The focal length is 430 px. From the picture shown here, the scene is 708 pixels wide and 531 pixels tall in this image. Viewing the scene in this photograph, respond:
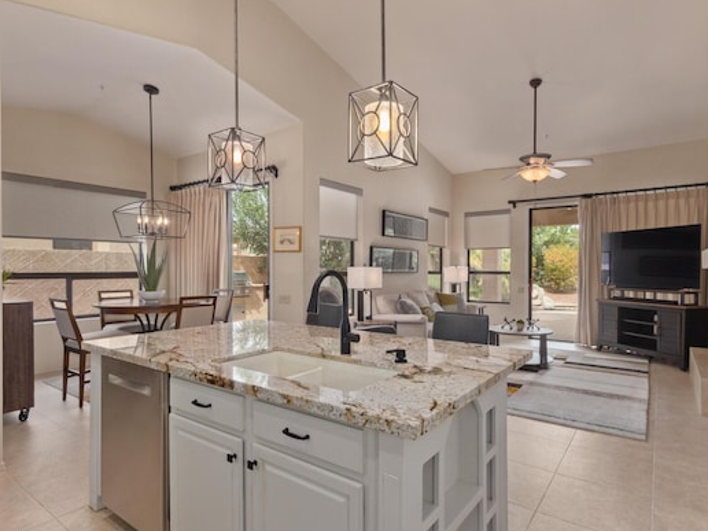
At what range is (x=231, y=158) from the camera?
2666mm

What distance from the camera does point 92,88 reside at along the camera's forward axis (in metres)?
4.58

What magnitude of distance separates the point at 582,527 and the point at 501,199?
21.4 ft

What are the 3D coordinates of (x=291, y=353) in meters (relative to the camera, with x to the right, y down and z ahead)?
(-0.30, 0.43, 2.11)

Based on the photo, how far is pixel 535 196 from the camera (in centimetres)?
747

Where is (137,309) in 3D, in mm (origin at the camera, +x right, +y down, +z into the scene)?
(-2047, 420, 4169)

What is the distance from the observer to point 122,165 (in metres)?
5.78

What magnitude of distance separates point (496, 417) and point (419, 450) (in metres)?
0.70

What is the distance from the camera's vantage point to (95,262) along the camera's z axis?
5573mm

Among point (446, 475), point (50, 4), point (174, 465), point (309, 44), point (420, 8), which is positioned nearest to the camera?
point (446, 475)

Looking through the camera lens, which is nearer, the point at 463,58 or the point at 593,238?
the point at 463,58

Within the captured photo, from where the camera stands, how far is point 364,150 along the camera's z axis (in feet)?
6.59

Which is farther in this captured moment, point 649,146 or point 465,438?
point 649,146

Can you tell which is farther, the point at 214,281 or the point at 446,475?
the point at 214,281

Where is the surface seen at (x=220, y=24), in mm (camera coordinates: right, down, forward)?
(-1259, -2279, 4181)

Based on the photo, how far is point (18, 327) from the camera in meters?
3.52

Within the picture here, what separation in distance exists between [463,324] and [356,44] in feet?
12.8

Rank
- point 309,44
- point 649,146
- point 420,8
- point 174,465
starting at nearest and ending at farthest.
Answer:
point 174,465 < point 420,8 < point 309,44 < point 649,146

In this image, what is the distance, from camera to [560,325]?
295 inches

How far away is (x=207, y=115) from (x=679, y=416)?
5.57 meters

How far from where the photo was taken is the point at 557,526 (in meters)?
2.14

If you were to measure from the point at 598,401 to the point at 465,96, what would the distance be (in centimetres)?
399

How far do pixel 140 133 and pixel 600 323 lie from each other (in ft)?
22.7
